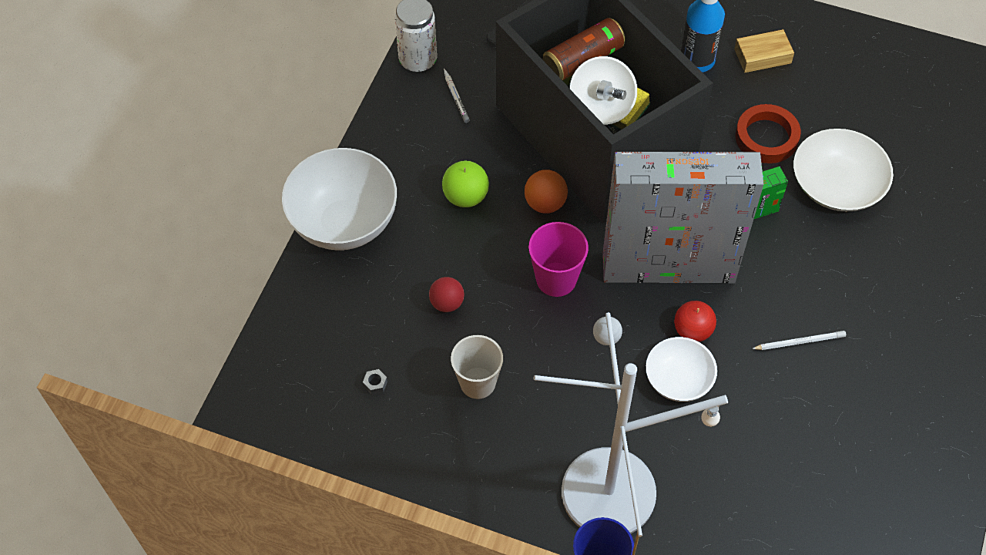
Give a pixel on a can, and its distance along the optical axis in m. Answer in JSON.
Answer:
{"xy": [585, 48], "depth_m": 2.207}

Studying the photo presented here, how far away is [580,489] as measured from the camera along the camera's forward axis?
2024 millimetres

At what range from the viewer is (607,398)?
6.936 ft

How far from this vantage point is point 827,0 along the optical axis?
11.410 feet

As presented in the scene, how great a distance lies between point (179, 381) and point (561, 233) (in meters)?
1.133

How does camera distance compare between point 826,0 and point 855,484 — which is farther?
point 826,0

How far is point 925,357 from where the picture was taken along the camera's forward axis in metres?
2.147

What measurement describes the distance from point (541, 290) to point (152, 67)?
157.7 centimetres

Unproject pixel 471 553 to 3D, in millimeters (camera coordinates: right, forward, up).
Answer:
(-25, 1542, -308)

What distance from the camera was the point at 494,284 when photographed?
2217 millimetres

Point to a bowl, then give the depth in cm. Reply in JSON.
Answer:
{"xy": [681, 369], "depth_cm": 213.4}

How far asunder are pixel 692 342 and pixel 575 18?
594 millimetres

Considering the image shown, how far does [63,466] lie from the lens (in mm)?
2849

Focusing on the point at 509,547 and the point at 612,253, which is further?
the point at 612,253

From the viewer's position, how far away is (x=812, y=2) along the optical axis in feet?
8.250

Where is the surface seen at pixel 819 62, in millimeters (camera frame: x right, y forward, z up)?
(579, 2444, 380)

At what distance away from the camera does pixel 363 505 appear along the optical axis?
1.538 m

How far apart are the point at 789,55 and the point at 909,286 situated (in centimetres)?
47.8

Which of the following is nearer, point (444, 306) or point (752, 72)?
point (444, 306)
